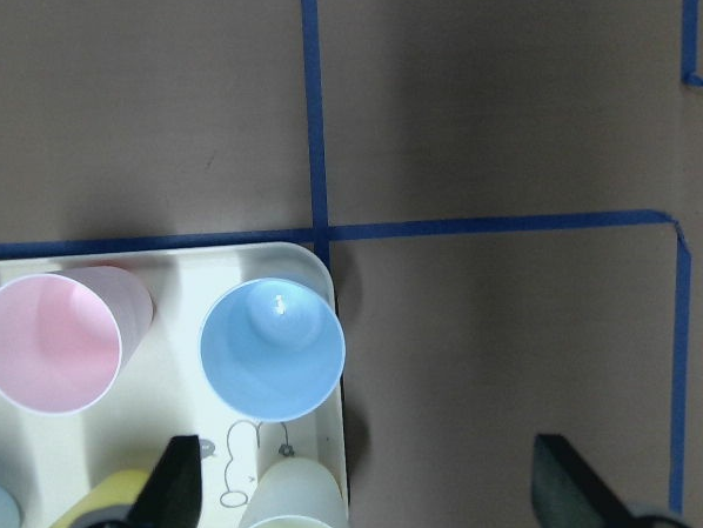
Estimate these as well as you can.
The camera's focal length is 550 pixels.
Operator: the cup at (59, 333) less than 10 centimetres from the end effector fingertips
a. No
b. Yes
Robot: a
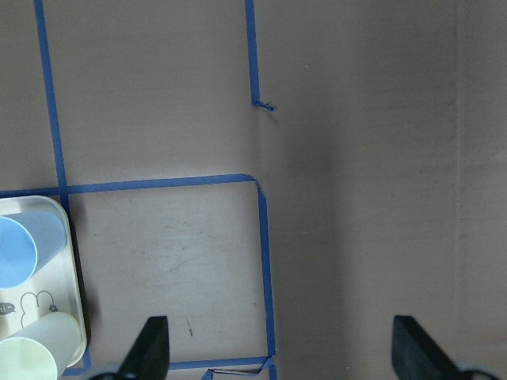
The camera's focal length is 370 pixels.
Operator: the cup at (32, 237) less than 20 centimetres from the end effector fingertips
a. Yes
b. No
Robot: b
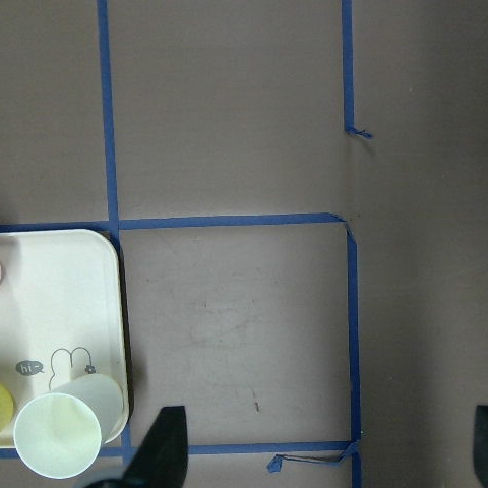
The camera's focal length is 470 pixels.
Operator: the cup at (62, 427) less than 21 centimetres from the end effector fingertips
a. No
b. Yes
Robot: a
